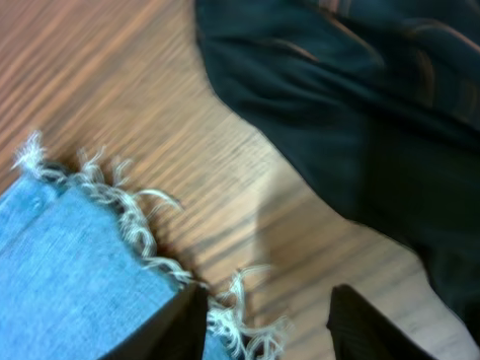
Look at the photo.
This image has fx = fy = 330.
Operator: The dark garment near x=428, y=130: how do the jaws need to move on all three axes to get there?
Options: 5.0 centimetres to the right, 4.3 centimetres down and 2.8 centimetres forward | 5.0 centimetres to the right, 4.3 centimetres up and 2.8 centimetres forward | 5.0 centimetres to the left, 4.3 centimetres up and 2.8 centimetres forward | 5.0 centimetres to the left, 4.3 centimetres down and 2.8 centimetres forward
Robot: 5.0 centimetres to the right, 4.3 centimetres up and 2.8 centimetres forward
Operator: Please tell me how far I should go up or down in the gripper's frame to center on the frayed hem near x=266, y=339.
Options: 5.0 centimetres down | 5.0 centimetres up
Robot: 5.0 centimetres down
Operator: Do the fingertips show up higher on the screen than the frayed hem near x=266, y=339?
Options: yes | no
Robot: yes
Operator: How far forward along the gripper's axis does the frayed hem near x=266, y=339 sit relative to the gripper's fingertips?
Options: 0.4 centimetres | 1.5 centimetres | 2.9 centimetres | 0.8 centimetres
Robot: 2.9 centimetres
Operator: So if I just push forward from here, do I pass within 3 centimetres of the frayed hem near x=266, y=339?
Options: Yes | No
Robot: No
